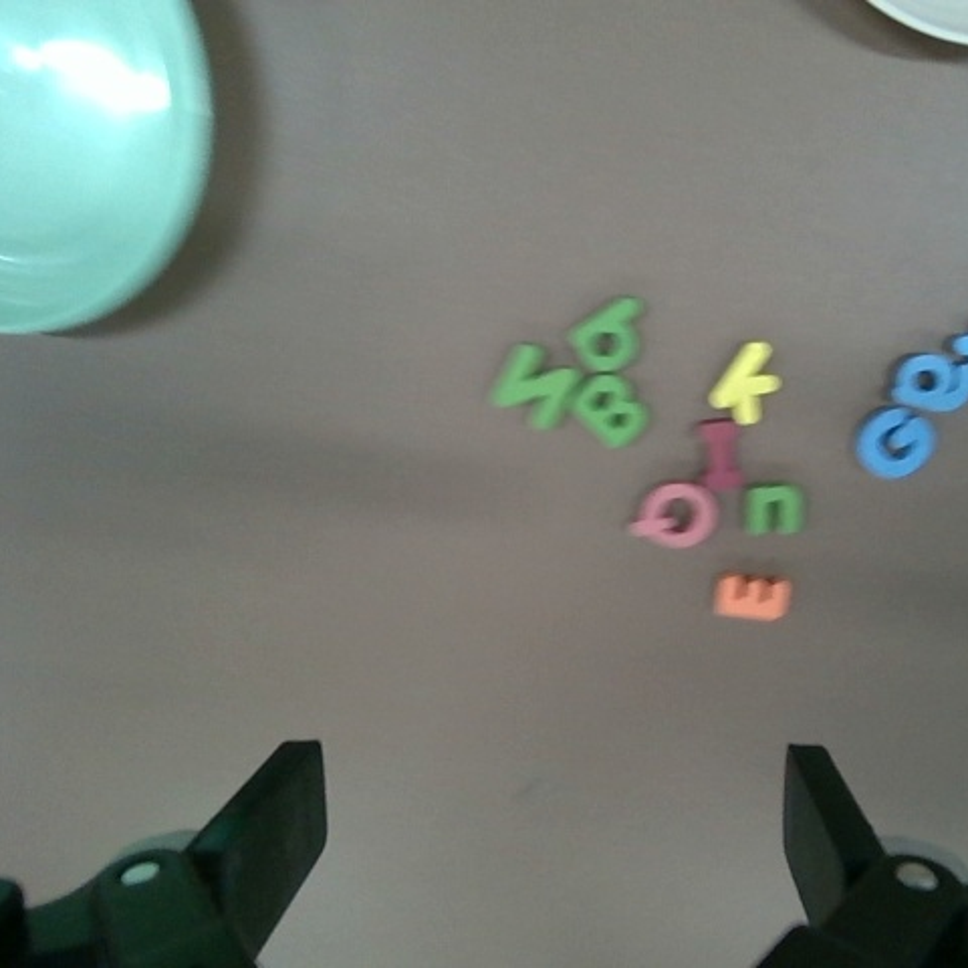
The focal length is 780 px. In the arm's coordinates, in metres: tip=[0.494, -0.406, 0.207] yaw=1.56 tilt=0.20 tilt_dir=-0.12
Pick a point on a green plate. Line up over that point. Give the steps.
Green plate: at (79, 95)
Where the gripper would land: (591, 490)
Offset right in the picture ≈ -0.208 m
Offset up in the picture ≈ 0.175 m
Picture right, in the arm's axes = (cos(yaw), sin(yaw)) = (cos(1.56), sin(1.56)) = (0.011, 1.000)
Picture up, in the arm's axes = (-sin(yaw), cos(yaw)) = (-1.000, 0.011)
Move = offset right * picture right + offset up * picture up = -0.208 * (0.011, 1.000) + 0.175 * (-1.000, 0.011) = (-0.177, -0.206) m
Target = tip + move = (0.494, -0.406) + (-0.177, -0.206) = (0.317, -0.612) m
Length of the move = sqrt((-0.177)^2 + (-0.206)^2) = 0.272 m
Already lined up (within 0.02 m)? 0.272 >= 0.02, so no
